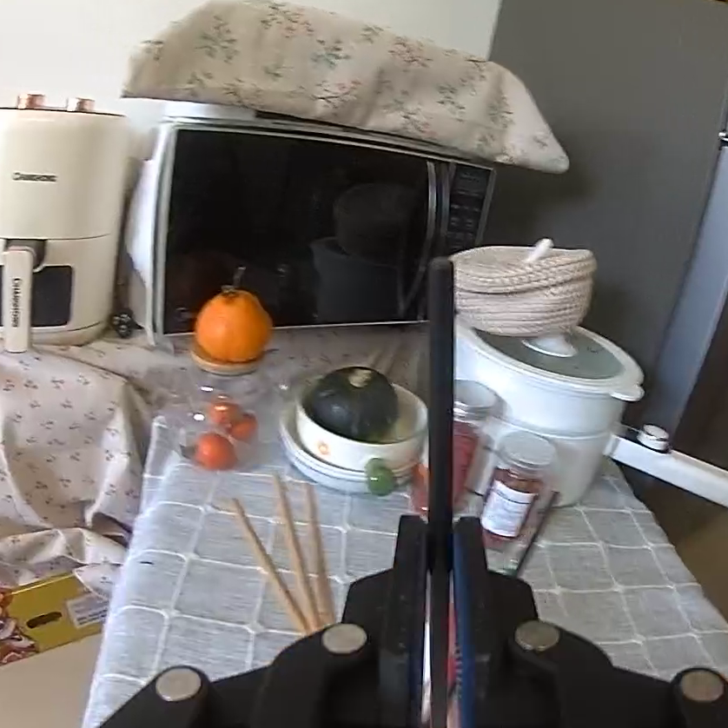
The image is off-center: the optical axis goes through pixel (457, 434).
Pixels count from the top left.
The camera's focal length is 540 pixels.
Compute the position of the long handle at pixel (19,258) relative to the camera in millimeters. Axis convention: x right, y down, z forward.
-430, -144, 411
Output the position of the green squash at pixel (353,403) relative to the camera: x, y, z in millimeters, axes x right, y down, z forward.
-91, 5, 575
